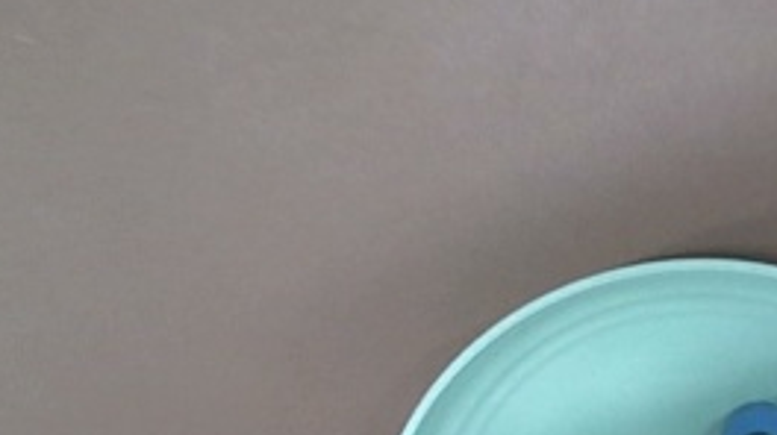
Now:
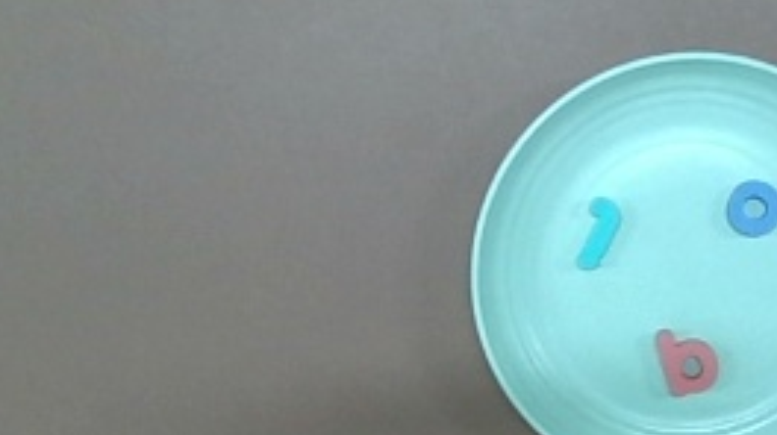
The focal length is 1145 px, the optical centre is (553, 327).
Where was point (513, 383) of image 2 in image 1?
out of view
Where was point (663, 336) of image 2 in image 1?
out of view
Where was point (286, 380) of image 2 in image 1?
out of view
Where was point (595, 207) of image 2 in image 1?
out of view
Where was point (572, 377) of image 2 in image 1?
out of view
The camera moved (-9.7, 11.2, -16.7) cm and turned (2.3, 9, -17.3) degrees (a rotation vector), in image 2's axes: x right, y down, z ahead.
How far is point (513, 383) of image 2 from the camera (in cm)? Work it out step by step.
Match in image 1: out of view, so can't triangulate
Depth by eye ≈ 51.5 cm
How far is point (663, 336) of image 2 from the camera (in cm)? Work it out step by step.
Match in image 1: out of view, so can't triangulate
Depth by eye ≈ 52.7 cm
